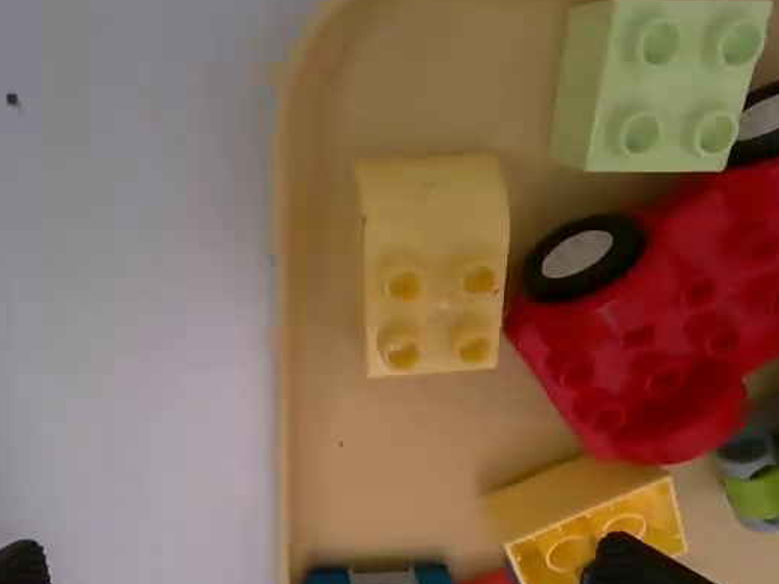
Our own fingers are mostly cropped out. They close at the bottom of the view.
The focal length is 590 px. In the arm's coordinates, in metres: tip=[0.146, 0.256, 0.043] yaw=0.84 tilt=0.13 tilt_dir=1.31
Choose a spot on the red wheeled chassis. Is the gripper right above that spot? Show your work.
Red wheeled chassis: pixel (728, 246)
Going straight down, the gripper lands at: (294, 396)
Error right in the image ≈ 0.096 m
Error up in the image ≈ 0.039 m
Image right, in the arm's axes = (cos(yaw), sin(yaw)) = (cos(0.84), sin(0.84)) = (0.667, 0.745)
Image up, in the arm's axes = (-sin(yaw), cos(yaw)) = (-0.745, 0.667)
Move = error right × image right + error up × image up = 0.096 × (0.667, 0.745) + 0.039 × (-0.745, 0.667) = (0.035, 0.098) m
New position = tip + move = (0.146, 0.256) + (0.035, 0.098) = (0.181, 0.354) m
Length of the move = √(0.035² + 0.098²) = 0.104 m
Lined up (within 0.02 m)? 0.104 ≥ 0.02, so no
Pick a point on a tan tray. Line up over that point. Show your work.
Tan tray: pixel (287, 413)
Going straight down, the gripper lands at: (294, 396)
Error right in the image ≈ -0.003 m
Error up in the image ≈ -0.008 m
Image right, in the arm's axes = (cos(yaw), sin(yaw)) = (cos(0.84), sin(0.84)) = (0.667, 0.745)
Image up, in the arm's axes = (-sin(yaw), cos(yaw)) = (-0.745, 0.667)
Move = error right × image right + error up × image up = -0.003 × (0.667, 0.745) + (-0.008) × (-0.745, 0.667) = (0.004, -0.008) m
New position = tip + move = (0.146, 0.256) + (0.004, -0.008) = (0.150, 0.248) m
Length of the move = √(0.004² + (-0.008)²) = 0.009 m
Lined up before moving (within 0.02 m)? 0.009 < 0.02, so yes
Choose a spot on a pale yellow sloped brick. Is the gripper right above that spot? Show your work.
Pale yellow sloped brick: pixel (435, 267)
Going straight down, the gripper lands at: (294, 396)
Error right in the image ≈ 0.030 m
Error up in the image ≈ 0.037 m
Image right, in the arm's axes = (cos(yaw), sin(yaw)) = (cos(0.84), sin(0.84)) = (0.667, 0.745)
Image up, in the arm's axes = (-sin(yaw), cos(yaw)) = (-0.745, 0.667)
Move = error right × image right + error up × image up = 0.030 × (0.667, 0.745) + 0.037 × (-0.745, 0.667) = (-0.008, 0.047) m
New position = tip + move = (0.146, 0.256) + (-0.008, 0.047) = (0.138, 0.303) m
Length of the move = √((-0.008)² + 0.047²) = 0.048 m
Lined up (within 0.02 m)? 0.048 ≥ 0.02, so no
